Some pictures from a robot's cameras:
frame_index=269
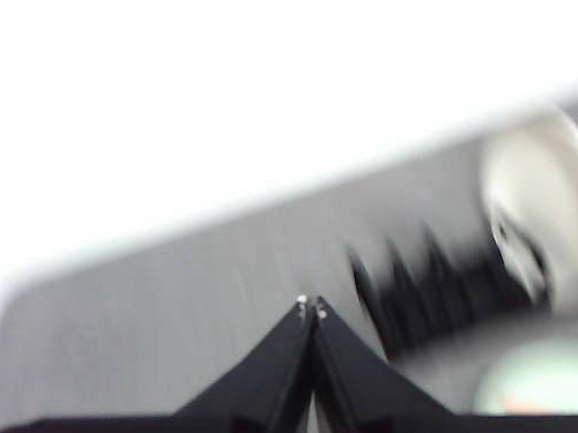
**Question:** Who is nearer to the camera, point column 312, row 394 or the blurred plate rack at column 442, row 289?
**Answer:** Point column 312, row 394, I think.

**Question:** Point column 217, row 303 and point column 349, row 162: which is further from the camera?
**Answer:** Point column 349, row 162 sits farther back.

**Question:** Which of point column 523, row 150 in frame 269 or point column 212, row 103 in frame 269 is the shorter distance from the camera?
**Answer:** I'd say point column 523, row 150 in frame 269.

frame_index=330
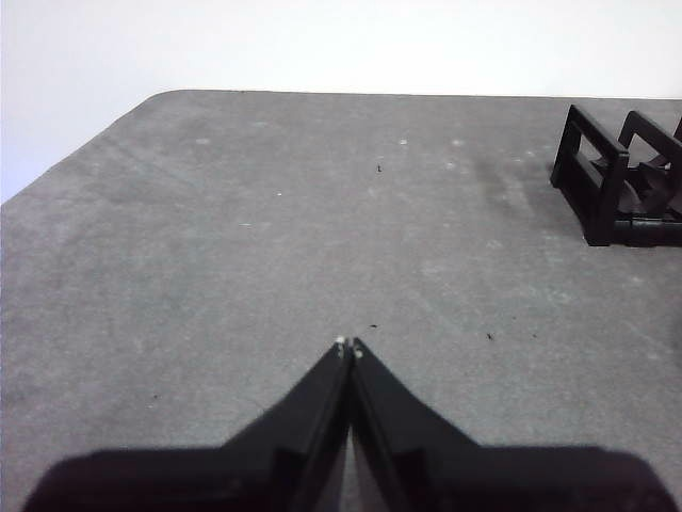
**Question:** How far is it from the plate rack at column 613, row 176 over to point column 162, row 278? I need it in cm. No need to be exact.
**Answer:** It comes to 34 cm.

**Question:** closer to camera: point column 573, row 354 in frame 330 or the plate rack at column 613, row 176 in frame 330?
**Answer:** Pretty sure it's point column 573, row 354 in frame 330.

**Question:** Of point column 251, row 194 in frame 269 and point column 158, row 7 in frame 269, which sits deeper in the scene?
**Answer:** Point column 251, row 194 in frame 269 is the more distant one.

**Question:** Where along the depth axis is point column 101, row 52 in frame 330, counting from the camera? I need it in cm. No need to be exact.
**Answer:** Its depth is about 72 cm.

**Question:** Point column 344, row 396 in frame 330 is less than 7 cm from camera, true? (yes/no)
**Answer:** No

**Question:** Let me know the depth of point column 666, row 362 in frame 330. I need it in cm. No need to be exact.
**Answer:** Estimated at 29 cm.

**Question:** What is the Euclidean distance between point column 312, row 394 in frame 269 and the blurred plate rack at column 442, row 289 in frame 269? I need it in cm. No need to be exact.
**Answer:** Somewhere around 56 cm.

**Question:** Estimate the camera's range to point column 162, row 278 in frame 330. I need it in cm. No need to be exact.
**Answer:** Around 35 cm.

